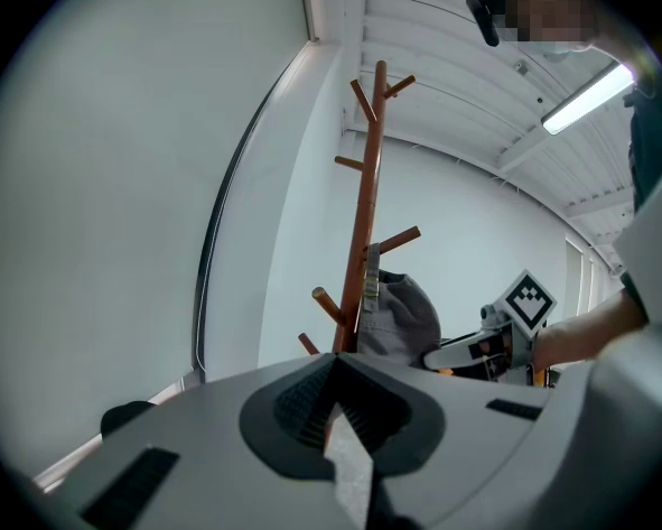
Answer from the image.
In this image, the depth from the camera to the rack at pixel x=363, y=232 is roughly twenty-six centimetres.
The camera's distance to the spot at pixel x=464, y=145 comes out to one hundred thirty-six centimetres.
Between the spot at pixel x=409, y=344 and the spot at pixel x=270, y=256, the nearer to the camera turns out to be the spot at pixel x=409, y=344.
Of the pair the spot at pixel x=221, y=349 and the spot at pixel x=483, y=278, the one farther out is the spot at pixel x=483, y=278.
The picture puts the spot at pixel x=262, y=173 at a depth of fifty-four centimetres.
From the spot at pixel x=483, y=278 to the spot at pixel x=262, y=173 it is two hundred eight centimetres.
